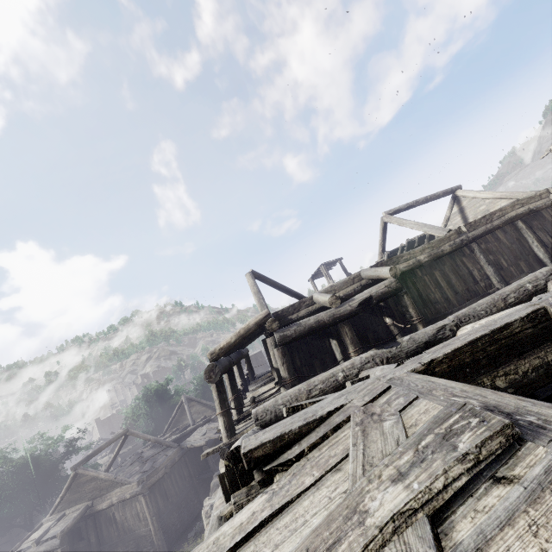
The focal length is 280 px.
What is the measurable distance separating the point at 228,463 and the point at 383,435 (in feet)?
6.35

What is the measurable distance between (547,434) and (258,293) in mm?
12397

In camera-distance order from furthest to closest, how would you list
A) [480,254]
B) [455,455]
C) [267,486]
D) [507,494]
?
[480,254]
[267,486]
[455,455]
[507,494]

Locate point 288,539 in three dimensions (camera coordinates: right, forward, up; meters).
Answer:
(0.09, 1.93, -1.85)

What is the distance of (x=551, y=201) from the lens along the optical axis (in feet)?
39.9

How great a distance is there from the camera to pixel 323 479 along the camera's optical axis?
90.7 inches

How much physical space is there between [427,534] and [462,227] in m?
13.7

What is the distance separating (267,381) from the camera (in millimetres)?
14898

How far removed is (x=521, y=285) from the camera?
5.80 meters

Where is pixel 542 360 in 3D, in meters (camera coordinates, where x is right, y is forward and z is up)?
(3.17, 3.29, -1.01)

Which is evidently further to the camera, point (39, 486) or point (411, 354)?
point (39, 486)

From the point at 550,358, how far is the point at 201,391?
172 ft

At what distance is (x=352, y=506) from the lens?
5.52 ft

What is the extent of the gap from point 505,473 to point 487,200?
18.3m

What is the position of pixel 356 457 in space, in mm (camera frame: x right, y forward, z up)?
(629, 2154, -1417)

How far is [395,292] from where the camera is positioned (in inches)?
362

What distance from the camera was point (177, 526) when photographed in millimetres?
20047

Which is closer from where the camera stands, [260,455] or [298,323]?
[260,455]

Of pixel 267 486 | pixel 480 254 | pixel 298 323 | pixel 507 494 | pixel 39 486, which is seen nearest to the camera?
pixel 507 494

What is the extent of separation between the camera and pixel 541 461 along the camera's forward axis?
134cm

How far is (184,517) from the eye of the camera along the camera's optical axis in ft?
68.6

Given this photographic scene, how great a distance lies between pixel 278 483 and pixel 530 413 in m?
2.15

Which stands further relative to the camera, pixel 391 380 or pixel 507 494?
pixel 391 380
